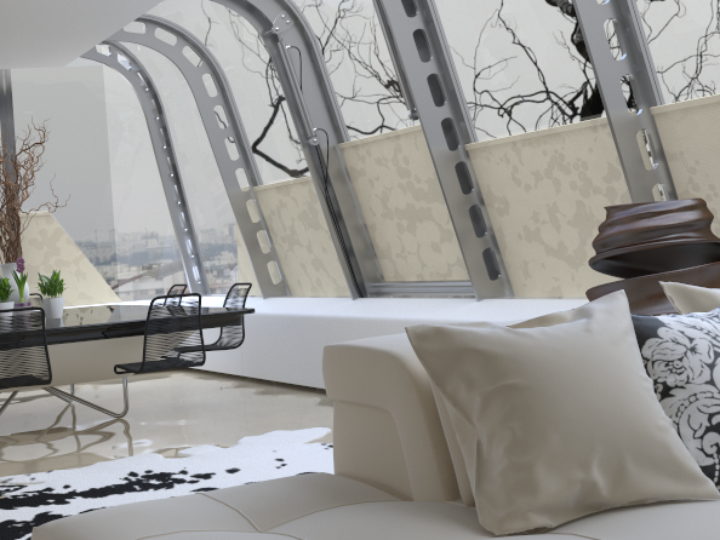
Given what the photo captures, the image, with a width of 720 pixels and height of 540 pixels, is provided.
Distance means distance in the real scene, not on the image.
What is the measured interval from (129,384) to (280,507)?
746 cm

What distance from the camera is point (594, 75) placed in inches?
219

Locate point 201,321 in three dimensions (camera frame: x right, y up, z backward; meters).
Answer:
(-1.06, -0.35, -7.15)

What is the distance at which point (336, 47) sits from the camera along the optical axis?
786 cm

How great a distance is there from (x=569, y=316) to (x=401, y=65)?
434cm

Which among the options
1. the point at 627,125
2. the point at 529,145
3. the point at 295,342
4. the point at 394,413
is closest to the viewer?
the point at 394,413

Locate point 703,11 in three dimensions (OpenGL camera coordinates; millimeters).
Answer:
(1635, 1239, -5275)

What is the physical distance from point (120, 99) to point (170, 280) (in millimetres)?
1999

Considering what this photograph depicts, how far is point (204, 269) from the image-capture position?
11341 millimetres

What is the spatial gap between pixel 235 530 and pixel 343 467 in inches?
25.6

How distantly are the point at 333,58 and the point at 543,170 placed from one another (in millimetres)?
2174

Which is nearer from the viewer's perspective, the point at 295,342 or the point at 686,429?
the point at 686,429

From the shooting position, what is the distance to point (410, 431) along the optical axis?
9.33 ft

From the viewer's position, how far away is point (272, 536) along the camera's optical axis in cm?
248

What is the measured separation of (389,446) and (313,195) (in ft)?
19.4

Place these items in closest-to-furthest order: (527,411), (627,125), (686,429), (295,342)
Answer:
(527,411), (686,429), (627,125), (295,342)

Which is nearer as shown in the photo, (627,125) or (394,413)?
(394,413)

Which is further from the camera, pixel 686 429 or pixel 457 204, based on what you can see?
pixel 457 204

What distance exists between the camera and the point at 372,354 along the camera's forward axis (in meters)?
2.98

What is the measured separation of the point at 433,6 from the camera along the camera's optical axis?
6.83 metres

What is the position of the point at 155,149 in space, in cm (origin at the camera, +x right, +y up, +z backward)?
(-205, 121, -1067)

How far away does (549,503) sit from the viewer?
243 cm

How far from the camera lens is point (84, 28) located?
25.7 ft
